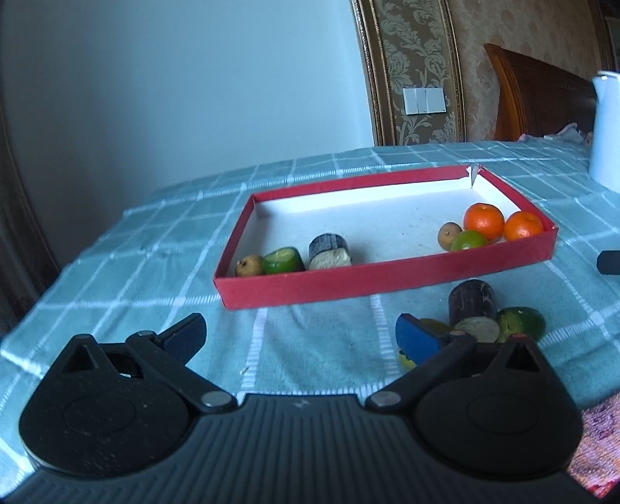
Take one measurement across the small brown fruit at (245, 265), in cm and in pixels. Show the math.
True size ≈ 2.3 cm
Edges: (235, 267), (262, 264)
Size in pixels = √((262 - 235)² + (267 - 264)²) = 27 px
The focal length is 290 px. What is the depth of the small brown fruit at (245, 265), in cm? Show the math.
Depth = focal length · true size / size in pixels = 290 · 2.3 / 27 = 24.7 cm
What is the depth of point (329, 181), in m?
0.365
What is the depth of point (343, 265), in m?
0.224
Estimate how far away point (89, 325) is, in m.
0.236
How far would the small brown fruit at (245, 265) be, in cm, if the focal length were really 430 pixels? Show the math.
Depth = focal length · true size / size in pixels = 430 · 2.3 / 27 = 36.6 cm
